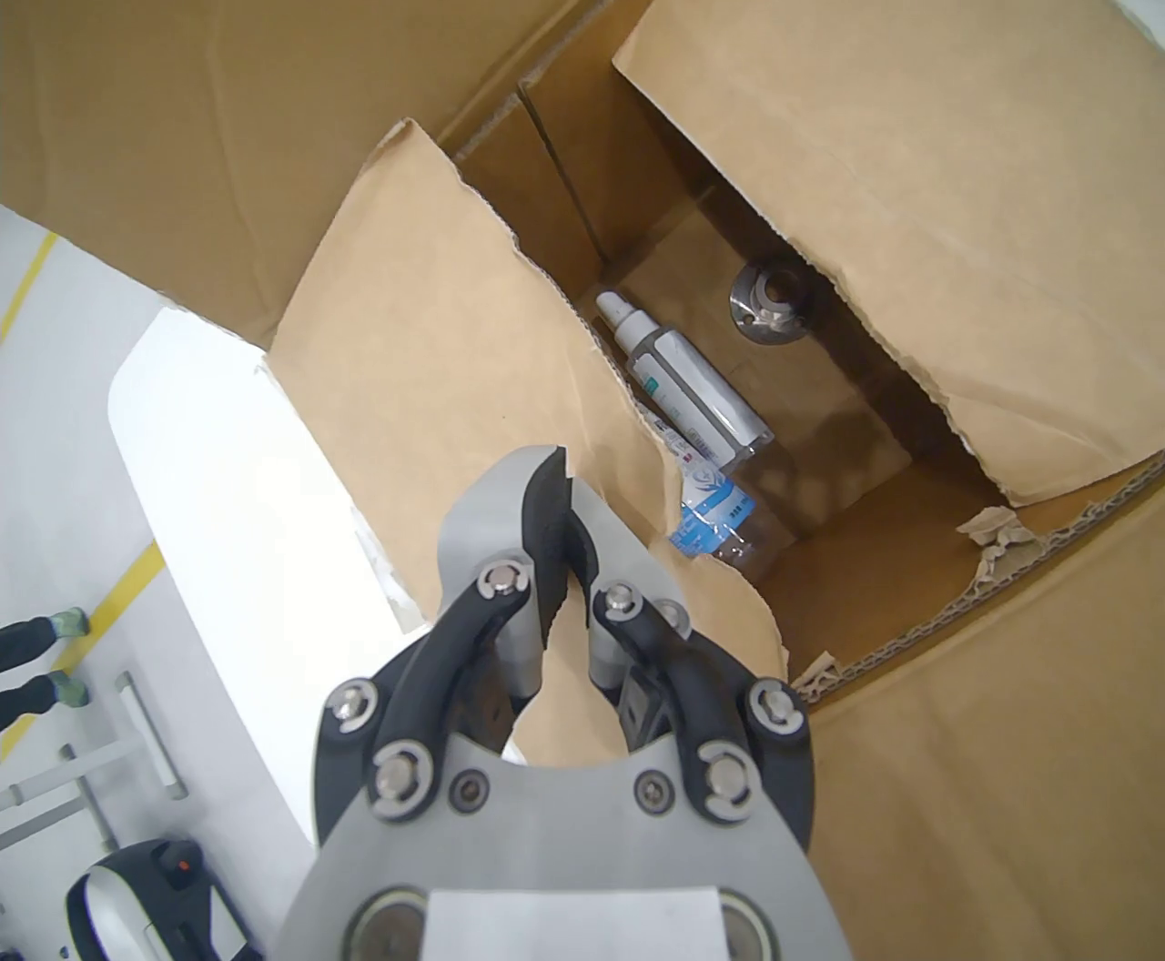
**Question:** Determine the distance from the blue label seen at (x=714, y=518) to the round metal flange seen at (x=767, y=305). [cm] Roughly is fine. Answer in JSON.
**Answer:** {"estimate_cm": 14}

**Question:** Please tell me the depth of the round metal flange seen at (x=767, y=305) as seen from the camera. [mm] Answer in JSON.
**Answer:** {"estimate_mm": 267}

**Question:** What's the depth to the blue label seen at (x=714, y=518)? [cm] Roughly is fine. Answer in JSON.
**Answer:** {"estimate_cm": 23}

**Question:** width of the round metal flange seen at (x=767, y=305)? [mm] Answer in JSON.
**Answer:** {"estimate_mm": 46}

